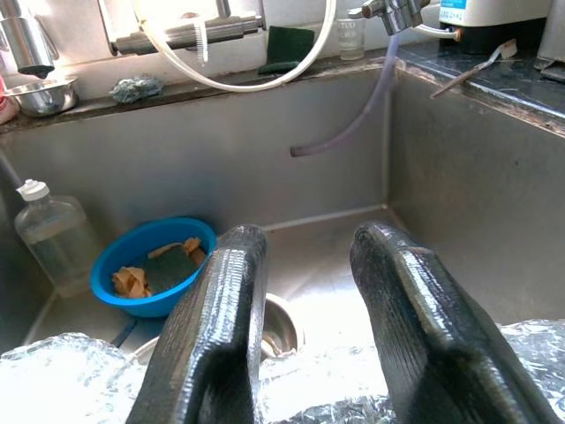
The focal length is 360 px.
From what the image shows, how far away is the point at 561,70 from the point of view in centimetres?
28.7

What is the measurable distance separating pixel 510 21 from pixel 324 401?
0.42 metres

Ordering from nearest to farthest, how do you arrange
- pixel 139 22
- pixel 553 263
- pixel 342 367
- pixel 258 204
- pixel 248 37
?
pixel 342 367 → pixel 553 263 → pixel 139 22 → pixel 248 37 → pixel 258 204

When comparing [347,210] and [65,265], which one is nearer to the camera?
[65,265]

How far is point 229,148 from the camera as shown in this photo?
1.568 feet

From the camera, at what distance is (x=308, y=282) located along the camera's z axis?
1.471ft

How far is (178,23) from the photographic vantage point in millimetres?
412

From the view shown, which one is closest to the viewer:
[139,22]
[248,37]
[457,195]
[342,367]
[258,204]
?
[342,367]

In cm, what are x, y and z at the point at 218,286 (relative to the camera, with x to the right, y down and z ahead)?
(-1.2, 1.4, 6.5)

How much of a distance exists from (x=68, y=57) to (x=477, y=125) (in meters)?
0.49

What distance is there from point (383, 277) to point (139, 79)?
0.45 metres

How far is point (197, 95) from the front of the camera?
440mm

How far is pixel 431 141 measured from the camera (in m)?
0.39

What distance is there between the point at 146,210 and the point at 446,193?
39.8 cm

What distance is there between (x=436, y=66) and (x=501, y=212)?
179mm

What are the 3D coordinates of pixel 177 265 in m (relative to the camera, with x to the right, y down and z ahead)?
(-0.147, 0.072, 0.478)

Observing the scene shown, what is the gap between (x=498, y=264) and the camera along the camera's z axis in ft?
1.04

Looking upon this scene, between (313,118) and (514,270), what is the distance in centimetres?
29.4

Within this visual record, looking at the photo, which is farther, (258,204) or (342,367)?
(258,204)

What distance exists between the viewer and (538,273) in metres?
0.27

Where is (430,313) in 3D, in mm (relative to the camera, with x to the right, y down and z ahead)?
(25, 17, 60)

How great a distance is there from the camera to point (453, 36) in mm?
412

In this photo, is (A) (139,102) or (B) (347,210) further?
(B) (347,210)
